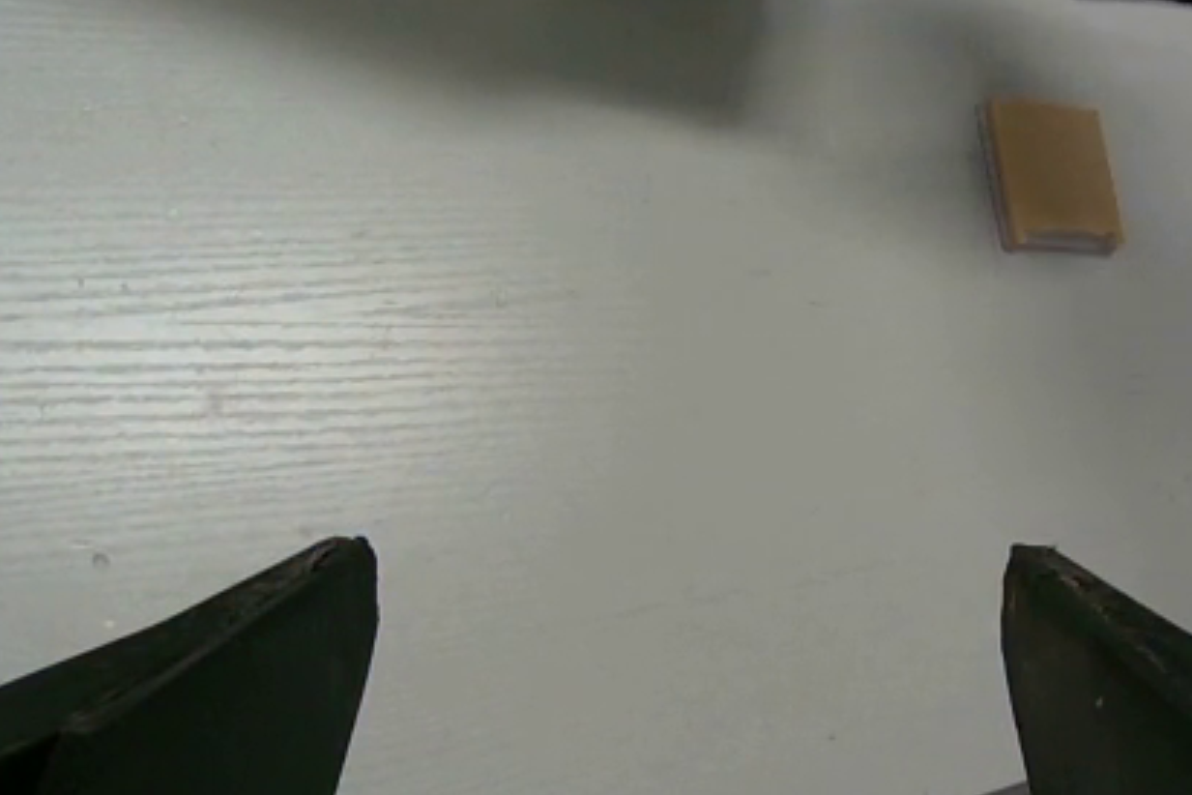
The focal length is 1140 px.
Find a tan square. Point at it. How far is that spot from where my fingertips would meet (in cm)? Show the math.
Where the fingertips would meet: pixel (682, 569), depth ≈ 14.9 cm
Tan square: pixel (1051, 172), depth ≈ 50.7 cm
Forward = object depth − fingertip depth = 50.7 − 14.9 = 35.8 cm
Right of the fingertips ≈ 15.2 cm
Down from the fingertips ≈ -13.6 cm
Straight-line distance = √(forward² + right² + down²) = √(35.8² + 15.2² + (-13.6)²) = 41.2 cm
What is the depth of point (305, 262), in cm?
34.9
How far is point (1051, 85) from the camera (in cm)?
53.3
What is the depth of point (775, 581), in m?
0.407
